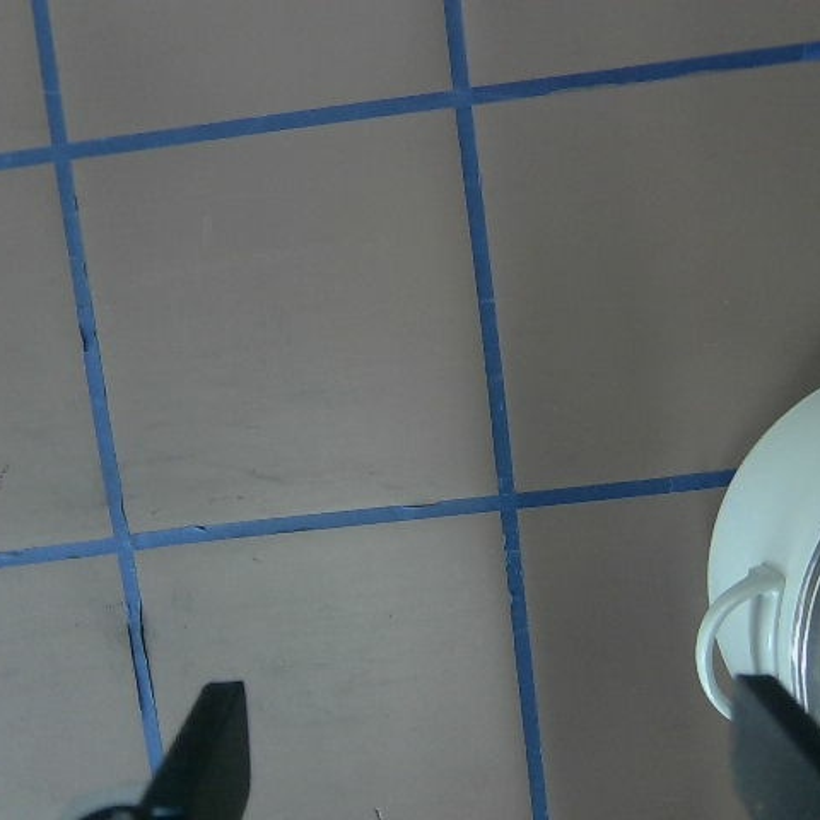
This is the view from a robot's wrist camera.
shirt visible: no
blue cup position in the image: not in view
pot (x, y): column 778, row 515
